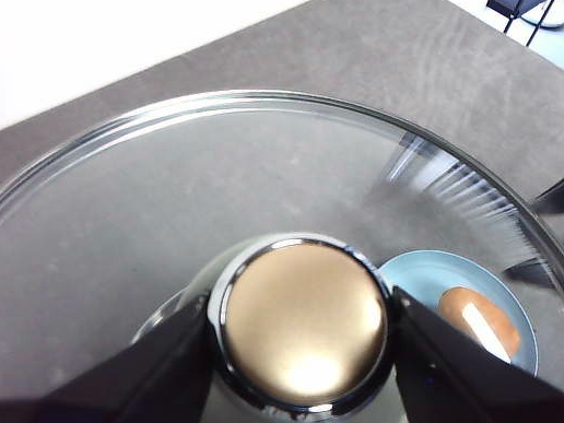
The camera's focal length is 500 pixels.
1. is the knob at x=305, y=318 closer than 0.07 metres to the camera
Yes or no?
no
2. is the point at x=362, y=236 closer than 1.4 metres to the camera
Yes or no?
yes
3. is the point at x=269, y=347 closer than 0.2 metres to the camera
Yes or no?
yes
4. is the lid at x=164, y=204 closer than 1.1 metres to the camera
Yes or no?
yes
